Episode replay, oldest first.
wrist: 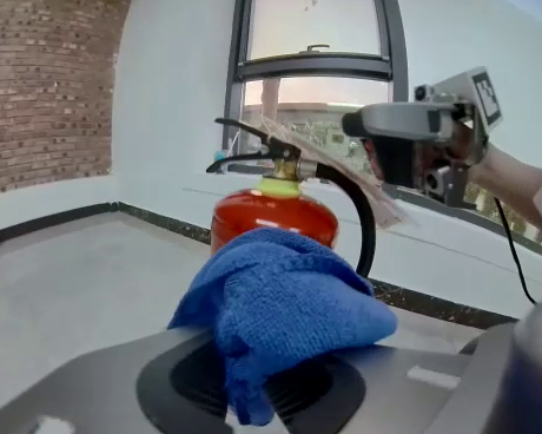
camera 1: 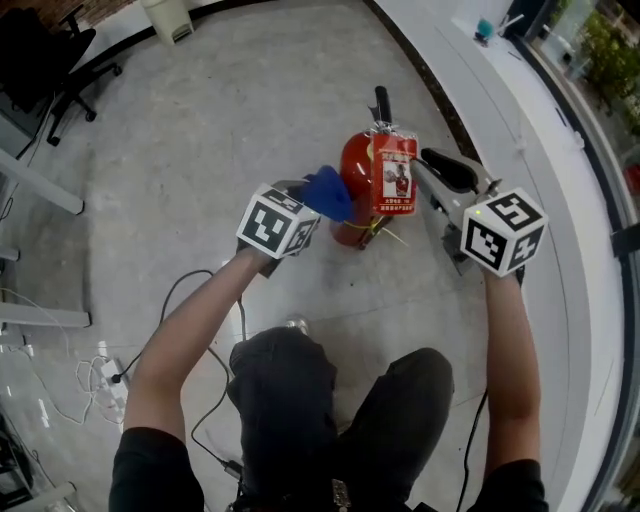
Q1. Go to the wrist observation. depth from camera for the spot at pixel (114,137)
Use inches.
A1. 45.7 inches.

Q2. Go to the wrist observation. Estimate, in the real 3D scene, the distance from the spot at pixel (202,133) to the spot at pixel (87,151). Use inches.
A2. 46.2 inches.

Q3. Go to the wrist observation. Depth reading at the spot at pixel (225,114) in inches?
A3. 39.8 inches.

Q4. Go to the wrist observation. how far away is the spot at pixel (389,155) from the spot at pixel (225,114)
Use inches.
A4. 42.3 inches.

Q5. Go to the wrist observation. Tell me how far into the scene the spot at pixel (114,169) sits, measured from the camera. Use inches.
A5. 48.6 inches.

